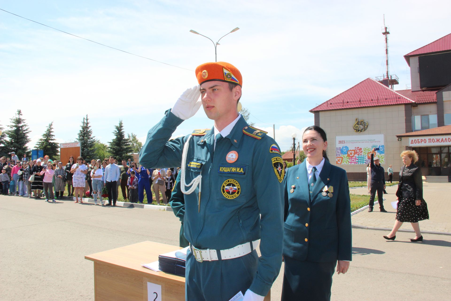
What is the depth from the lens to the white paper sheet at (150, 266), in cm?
267.0
